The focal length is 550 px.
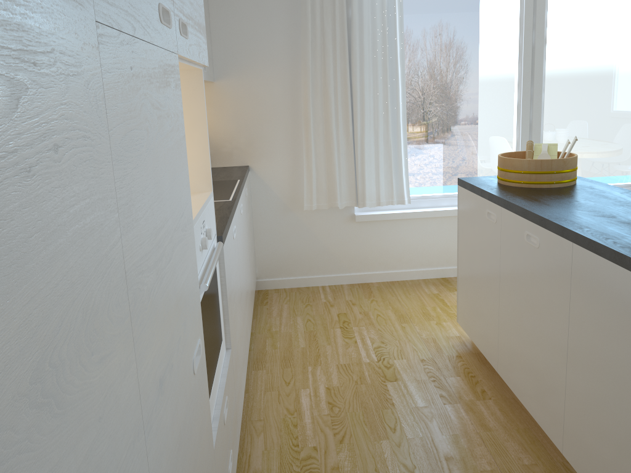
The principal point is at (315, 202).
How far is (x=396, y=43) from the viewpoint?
378cm

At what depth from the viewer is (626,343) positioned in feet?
5.20

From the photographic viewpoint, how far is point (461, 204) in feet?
9.79

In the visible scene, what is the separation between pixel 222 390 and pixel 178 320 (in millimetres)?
772

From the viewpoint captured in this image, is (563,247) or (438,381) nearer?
(563,247)

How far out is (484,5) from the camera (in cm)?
394

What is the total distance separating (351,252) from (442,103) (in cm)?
130

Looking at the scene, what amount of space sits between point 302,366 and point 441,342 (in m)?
0.83

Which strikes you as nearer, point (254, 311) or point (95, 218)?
point (95, 218)

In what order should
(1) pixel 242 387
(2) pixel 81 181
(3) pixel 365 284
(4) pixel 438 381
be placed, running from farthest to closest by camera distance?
(3) pixel 365 284 > (4) pixel 438 381 > (1) pixel 242 387 > (2) pixel 81 181

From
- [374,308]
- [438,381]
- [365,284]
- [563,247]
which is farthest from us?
[365,284]

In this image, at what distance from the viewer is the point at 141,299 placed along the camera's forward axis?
2.75 feet

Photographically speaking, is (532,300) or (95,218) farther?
(532,300)

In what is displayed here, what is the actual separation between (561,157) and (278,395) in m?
1.86

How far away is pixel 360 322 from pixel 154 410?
2.68 meters

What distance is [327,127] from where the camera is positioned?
385 cm

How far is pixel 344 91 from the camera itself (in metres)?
3.82

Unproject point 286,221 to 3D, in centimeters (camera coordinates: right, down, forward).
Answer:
(-21, 14, 405)

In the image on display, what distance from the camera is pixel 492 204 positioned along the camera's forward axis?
2.55m

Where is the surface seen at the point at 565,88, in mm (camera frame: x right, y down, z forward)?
(1883, -851, 4099)

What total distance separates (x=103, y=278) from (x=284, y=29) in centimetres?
337

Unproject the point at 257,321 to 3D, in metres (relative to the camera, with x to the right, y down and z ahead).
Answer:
(-0.38, 0.78, 3.55)

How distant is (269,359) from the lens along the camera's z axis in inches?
119
